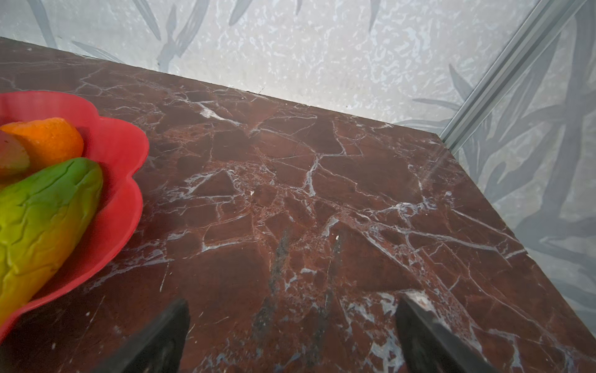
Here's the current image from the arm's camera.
- the bowl near <126, 151> z-depth: 0.185 m
- the bowl near <126, 151> vertical alignment error from the tool axis, hand camera: Up 0.030 m
- the bowl near <126, 151> left/right of gripper: Left
